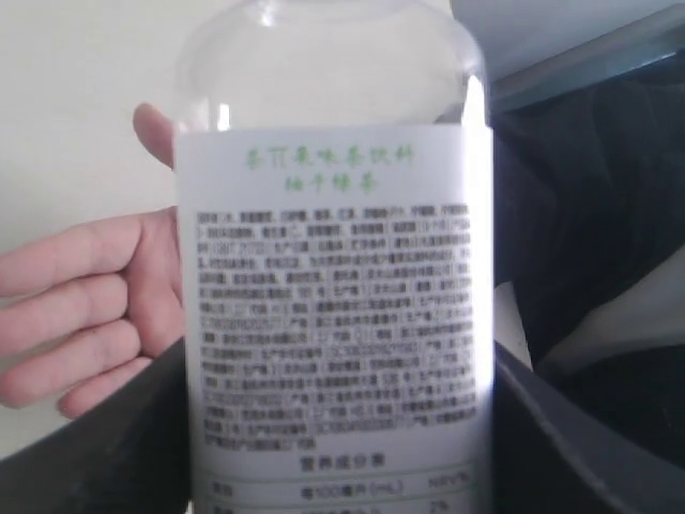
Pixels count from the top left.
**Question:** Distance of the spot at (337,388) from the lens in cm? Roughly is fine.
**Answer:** As far as I can tell, the spot at (337,388) is 8 centimetres from the camera.

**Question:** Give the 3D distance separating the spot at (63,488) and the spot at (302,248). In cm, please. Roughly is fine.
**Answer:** The spot at (63,488) and the spot at (302,248) sit about 4 centimetres from each other.

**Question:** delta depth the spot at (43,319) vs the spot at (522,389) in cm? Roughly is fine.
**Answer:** Compared with the spot at (522,389), the spot at (43,319) is farther from the lens by 10 centimetres.

